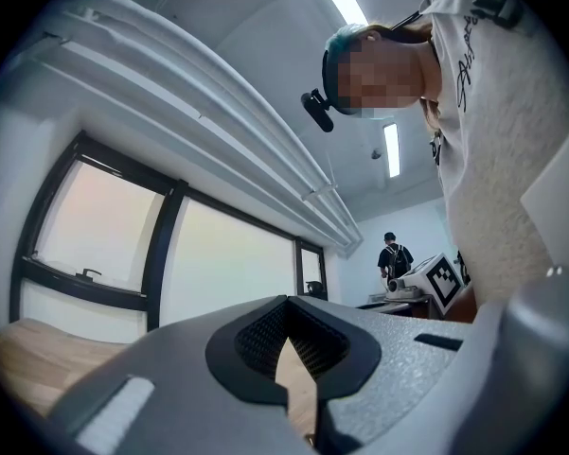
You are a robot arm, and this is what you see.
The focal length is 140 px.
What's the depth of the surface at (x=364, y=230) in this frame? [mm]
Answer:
3195mm
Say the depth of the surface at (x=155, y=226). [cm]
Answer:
78.0cm
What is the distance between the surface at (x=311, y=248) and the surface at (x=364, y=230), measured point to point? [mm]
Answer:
1714mm
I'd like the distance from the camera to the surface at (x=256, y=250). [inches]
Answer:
59.9in
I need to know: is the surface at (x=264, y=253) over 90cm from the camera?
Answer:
yes
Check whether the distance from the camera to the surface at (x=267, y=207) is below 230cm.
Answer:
yes
